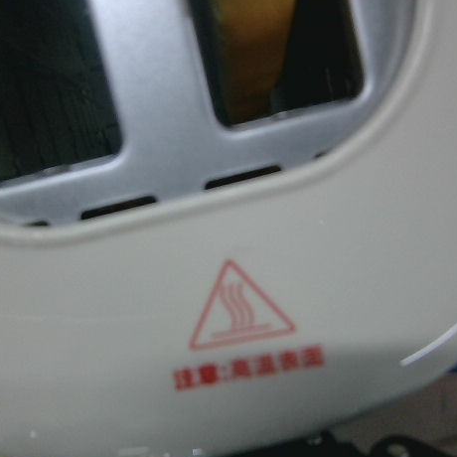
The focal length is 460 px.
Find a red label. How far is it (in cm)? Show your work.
Location: (238, 312)
Edge pixels: (228, 260), (243, 341)
Span in pixels = √((243 - 228)² + (341 - 260)²) = 82 px
True span ≈ 1.4 cm
Distance = focal length × true span / span in pixels = 460 × 1.4 / 82 = 7.9 cm
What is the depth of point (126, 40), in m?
0.077
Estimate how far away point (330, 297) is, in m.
0.078
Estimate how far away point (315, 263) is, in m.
0.077
